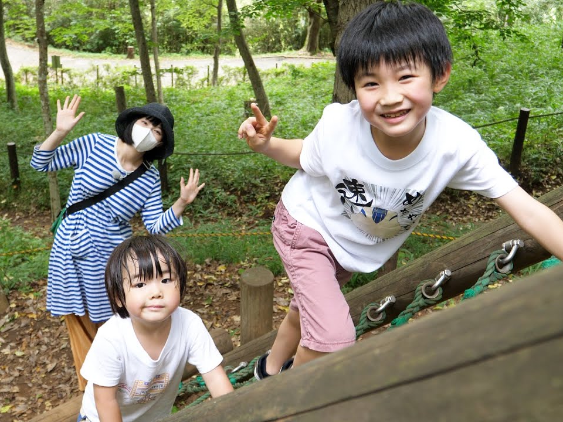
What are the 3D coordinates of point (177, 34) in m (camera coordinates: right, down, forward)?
(-4.36, -7.41, 24.38)

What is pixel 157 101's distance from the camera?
11441 mm

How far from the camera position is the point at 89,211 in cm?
316

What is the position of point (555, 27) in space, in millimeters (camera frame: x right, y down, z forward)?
(7625, -5112, 15904)

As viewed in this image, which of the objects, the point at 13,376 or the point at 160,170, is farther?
the point at 160,170

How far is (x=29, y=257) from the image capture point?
21.5ft

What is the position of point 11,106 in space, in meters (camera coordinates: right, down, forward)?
(-6.20, -2.39, 13.45)

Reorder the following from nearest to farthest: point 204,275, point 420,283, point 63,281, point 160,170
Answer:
point 420,283
point 63,281
point 204,275
point 160,170

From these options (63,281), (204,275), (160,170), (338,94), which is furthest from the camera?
(160,170)

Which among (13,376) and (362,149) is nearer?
(362,149)

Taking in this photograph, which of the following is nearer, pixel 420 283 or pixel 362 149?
pixel 362 149

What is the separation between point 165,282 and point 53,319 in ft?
13.0

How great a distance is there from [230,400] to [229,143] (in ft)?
28.5

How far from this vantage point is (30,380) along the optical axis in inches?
187

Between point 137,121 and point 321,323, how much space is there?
5.24 ft

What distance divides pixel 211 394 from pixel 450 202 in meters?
5.37

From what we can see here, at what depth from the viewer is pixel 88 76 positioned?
19.2 metres

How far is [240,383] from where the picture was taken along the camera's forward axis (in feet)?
10.3

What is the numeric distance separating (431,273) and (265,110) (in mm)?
7954

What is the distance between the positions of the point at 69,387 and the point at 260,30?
22435 mm

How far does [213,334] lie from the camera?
3.88 metres

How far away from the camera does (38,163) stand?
3.04m

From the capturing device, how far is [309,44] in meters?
23.4
